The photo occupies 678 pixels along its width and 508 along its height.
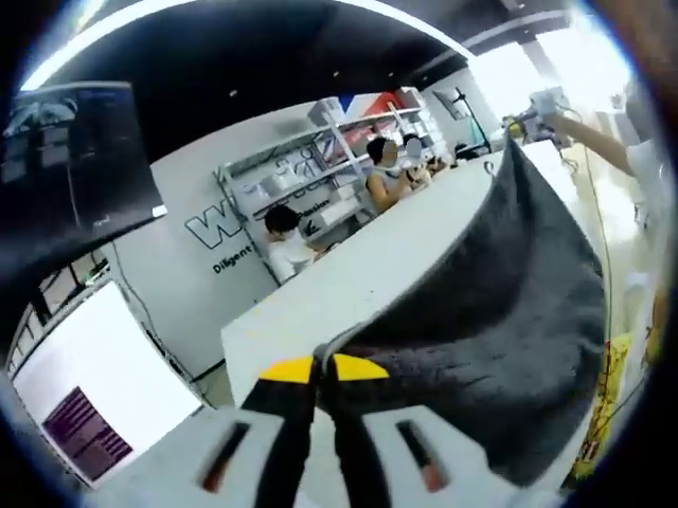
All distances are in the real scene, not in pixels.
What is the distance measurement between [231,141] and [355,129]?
2320mm

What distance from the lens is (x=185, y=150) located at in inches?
94.19

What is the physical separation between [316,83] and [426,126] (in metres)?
2.92

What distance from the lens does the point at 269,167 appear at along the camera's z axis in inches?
122.86

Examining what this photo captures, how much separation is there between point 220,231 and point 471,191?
9.226 ft

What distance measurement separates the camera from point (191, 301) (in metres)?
2.33

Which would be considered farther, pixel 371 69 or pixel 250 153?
pixel 371 69

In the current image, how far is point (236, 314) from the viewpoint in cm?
269.2

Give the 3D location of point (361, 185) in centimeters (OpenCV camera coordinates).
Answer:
(41.0, -97.0, 301.5)

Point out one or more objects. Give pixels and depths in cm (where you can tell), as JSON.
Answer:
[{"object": "white screen", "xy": [95, 392]}, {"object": "white table", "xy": [350, 286], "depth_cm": 74.0}, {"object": "dark grey towel", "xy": [498, 296]}, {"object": "dark monitor", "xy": [74, 159]}]

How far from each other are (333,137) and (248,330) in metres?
3.69

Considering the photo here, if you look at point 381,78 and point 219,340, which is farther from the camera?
point 381,78

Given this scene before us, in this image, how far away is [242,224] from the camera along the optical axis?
2.84 meters

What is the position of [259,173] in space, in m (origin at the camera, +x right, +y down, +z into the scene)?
(-1.088, -1.210, 3.024)

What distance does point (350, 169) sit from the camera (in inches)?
144.72

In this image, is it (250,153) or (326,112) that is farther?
(326,112)

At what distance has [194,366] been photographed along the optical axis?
2173mm

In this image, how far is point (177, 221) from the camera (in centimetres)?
233.5
